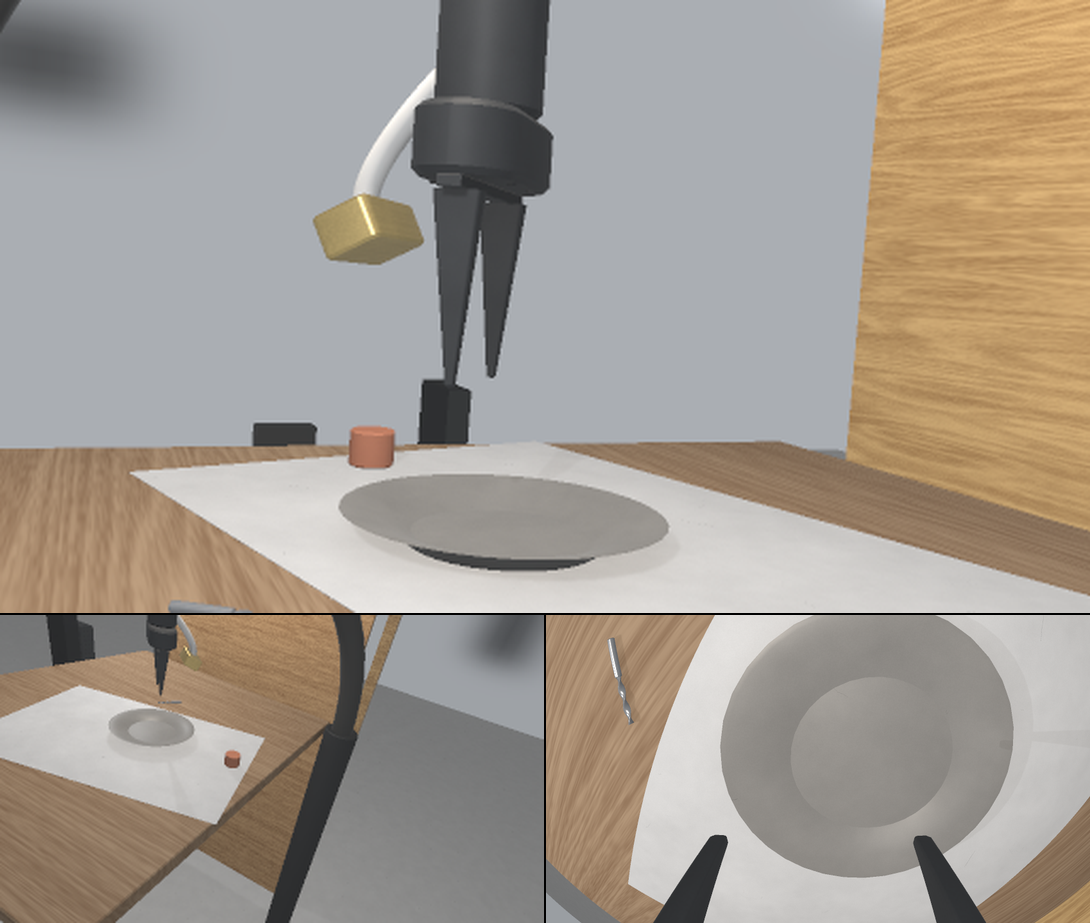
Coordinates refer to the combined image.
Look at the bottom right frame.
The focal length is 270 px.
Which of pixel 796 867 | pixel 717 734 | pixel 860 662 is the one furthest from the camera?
pixel 796 867

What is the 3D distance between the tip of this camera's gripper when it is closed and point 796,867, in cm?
14.0

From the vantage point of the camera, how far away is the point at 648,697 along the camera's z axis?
0.473 feet

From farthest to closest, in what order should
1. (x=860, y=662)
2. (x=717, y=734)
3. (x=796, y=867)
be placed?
(x=796, y=867)
(x=717, y=734)
(x=860, y=662)

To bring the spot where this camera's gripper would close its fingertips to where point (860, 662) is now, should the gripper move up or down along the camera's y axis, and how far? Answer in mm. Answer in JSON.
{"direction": "up", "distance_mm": 75}

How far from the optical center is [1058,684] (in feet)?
0.429

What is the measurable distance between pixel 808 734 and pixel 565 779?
23.2 cm

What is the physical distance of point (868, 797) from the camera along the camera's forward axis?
16.9 cm

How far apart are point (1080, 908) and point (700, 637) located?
0.654 metres

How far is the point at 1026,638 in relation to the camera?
120mm

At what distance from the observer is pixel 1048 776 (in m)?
0.164

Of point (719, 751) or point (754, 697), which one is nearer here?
point (754, 697)

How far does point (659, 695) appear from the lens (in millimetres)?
144

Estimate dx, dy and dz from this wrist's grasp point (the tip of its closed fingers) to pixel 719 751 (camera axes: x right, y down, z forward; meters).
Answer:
(-0.062, -0.032, 0.083)

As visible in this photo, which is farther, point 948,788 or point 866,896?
point 866,896

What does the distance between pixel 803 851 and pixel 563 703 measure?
22.1 cm

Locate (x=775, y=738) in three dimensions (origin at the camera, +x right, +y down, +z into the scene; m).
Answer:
(-0.023, -0.017, 0.147)

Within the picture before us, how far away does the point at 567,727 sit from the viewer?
5.99 inches

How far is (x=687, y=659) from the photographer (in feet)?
0.441

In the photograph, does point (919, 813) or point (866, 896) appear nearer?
point (919, 813)

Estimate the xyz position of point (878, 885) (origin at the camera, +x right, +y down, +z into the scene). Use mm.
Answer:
(52, 100, 215)

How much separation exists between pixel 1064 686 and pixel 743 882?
0.986 ft

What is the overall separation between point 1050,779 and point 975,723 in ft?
0.355

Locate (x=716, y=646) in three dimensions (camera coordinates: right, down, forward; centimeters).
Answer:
(-5.6, -6.7, 13.1)

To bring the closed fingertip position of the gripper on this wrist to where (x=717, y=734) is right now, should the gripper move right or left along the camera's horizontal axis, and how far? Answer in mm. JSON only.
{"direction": "left", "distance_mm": 61}

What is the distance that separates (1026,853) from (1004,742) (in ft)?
0.498

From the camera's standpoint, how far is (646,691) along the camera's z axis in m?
0.142
